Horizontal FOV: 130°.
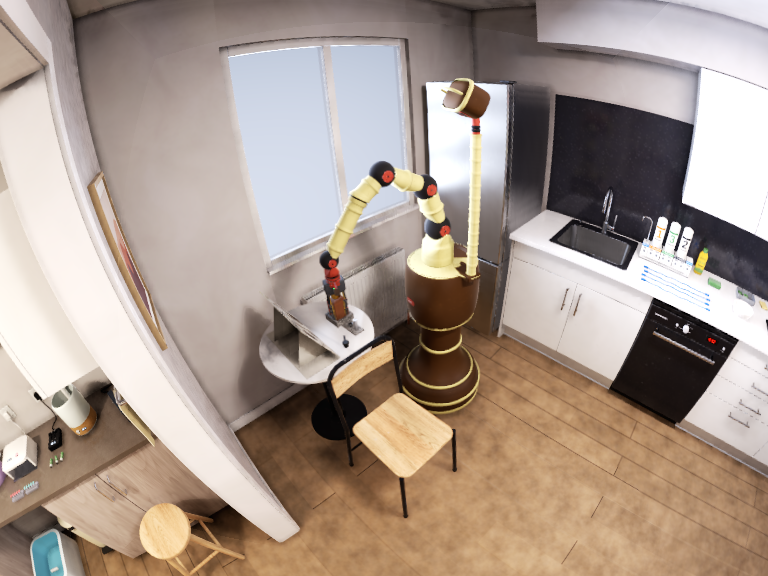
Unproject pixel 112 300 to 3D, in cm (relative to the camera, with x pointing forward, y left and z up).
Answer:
(56.3, 58.1, -2.7)

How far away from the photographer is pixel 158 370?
693 mm

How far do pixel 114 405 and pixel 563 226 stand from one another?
9.408 ft

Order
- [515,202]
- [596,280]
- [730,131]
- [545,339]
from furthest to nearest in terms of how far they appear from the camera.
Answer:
[545,339]
[515,202]
[596,280]
[730,131]

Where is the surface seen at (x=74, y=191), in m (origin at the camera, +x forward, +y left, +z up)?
(0.436, 0.590, 0.184)

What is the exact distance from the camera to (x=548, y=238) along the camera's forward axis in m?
1.97

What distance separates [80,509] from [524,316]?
9.573 feet

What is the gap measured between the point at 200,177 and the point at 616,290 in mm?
2267

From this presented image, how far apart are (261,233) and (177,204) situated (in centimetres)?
49.5

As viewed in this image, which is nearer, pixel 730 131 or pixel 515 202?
pixel 730 131

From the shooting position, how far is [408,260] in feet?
5.66

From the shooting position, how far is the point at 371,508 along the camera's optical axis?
1.55 metres

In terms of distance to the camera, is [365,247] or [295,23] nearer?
[295,23]

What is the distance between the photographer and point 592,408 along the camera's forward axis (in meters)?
1.89

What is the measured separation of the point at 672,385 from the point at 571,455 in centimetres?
78.7

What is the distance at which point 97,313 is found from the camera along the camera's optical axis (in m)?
0.54

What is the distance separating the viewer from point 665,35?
0.94 meters

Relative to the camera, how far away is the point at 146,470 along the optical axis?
110.3 centimetres

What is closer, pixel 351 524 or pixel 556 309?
pixel 351 524

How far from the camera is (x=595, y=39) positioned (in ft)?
4.11

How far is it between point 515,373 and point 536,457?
683 mm

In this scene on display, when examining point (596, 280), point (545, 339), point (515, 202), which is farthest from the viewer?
point (545, 339)

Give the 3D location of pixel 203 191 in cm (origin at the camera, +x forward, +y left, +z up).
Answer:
(136.4, 83.0, 44.4)
